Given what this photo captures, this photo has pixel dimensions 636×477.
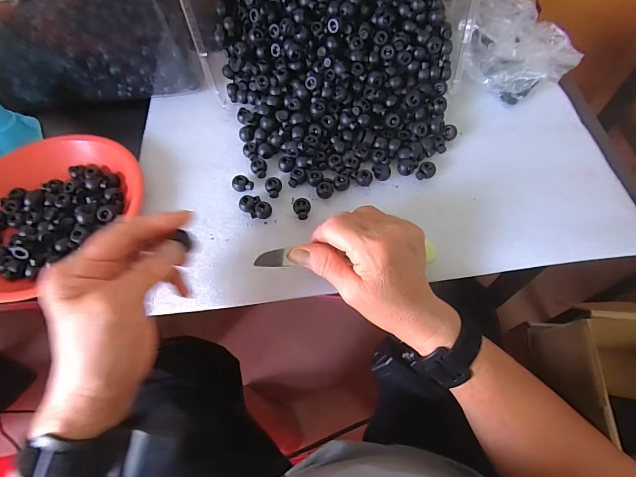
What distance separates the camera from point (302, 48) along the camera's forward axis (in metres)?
0.405

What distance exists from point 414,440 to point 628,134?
714 millimetres

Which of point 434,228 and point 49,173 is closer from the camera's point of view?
point 434,228

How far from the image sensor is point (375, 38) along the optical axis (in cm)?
40.2

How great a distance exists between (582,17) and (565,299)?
701 mm

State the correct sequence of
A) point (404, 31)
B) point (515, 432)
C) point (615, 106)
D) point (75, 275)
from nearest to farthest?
point (75, 275), point (515, 432), point (404, 31), point (615, 106)

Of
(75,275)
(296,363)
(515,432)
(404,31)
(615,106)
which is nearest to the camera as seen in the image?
(75,275)

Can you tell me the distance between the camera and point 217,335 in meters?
0.951

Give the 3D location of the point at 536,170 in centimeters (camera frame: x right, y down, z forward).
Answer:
(24.1, -7.5, 38.2)

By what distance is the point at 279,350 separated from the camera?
978 millimetres

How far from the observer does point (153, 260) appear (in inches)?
10.45

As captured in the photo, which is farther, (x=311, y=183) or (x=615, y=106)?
(x=615, y=106)

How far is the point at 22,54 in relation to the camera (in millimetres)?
436

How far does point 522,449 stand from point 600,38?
80.9 centimetres

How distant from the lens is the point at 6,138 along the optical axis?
43.7cm

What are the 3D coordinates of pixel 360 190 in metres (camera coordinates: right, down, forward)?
(0.047, -0.052, 0.383)

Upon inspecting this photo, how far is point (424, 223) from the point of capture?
0.355 m

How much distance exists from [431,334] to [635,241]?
224 millimetres

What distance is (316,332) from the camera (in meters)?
0.976

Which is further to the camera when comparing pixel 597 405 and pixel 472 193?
pixel 597 405

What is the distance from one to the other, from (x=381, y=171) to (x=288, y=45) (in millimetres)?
180

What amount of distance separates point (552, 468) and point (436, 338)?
0.430 feet

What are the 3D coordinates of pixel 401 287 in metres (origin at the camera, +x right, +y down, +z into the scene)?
(0.066, 0.038, 0.277)
